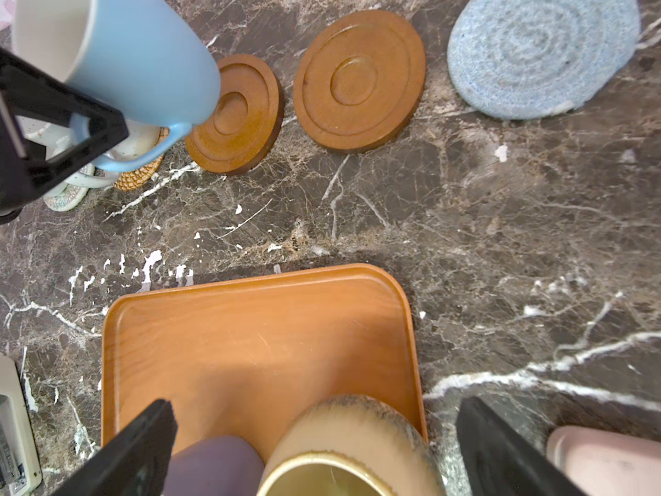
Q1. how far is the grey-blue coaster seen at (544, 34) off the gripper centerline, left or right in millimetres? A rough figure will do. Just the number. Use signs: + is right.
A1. +157

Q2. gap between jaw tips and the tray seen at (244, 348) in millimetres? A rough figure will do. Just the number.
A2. 188

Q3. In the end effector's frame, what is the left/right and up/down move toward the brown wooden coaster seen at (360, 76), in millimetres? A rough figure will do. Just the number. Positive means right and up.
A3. [+42, +84]

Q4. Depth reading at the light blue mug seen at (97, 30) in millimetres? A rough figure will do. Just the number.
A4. 157

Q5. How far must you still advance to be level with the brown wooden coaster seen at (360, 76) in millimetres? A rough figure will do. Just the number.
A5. 219

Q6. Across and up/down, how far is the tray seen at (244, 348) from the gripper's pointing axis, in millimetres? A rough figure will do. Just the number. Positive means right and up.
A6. [-58, -113]

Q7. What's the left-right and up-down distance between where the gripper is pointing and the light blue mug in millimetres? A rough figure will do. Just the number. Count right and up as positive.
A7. [-107, +105]

